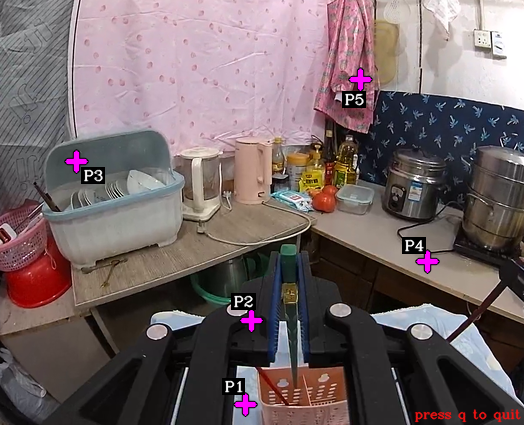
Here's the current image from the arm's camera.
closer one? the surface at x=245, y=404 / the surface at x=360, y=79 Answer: the surface at x=245, y=404
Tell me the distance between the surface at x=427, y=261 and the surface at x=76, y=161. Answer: approx. 1109mm
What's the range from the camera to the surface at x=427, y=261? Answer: approx. 693mm
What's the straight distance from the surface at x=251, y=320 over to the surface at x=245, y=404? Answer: approx. 421mm
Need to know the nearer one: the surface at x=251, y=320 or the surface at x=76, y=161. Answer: the surface at x=251, y=320
